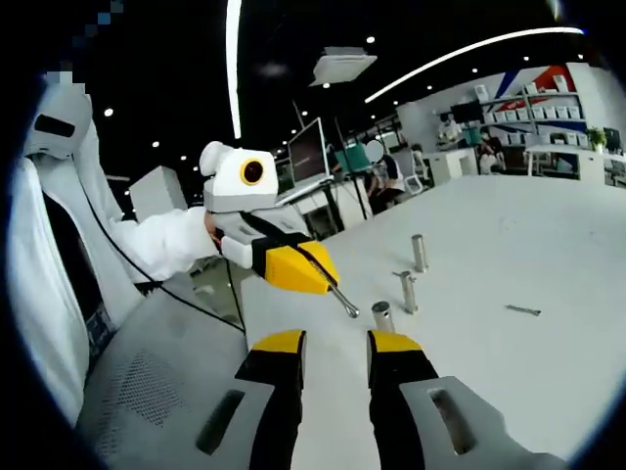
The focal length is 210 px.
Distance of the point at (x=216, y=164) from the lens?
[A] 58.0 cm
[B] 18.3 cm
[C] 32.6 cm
[B]
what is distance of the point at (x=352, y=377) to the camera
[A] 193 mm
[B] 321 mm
[A]
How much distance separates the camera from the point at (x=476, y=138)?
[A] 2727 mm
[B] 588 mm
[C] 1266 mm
[A]
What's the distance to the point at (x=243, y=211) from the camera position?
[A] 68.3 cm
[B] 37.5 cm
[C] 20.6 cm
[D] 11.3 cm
[C]
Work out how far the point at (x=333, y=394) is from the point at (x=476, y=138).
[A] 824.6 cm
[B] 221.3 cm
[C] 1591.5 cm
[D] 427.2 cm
[D]
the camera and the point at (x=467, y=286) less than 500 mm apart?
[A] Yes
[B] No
[A]
